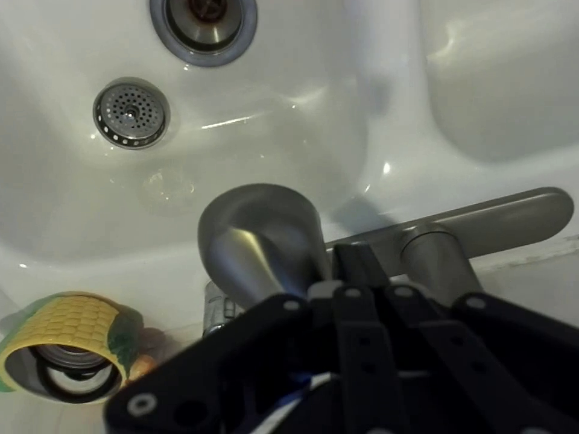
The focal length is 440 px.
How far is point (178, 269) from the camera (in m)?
0.43
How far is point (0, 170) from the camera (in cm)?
43.6
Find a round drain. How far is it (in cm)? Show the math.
Pixel: (130, 104)
Edges: (94, 115), (167, 115)
Size in the image = 167 − 94 = 73 px
Actual size ≈ 8.3 cm
Depth = focal length × actual size / size in the image = 440 × 8.3 / 73 = 50.0 cm
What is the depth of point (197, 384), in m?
0.09
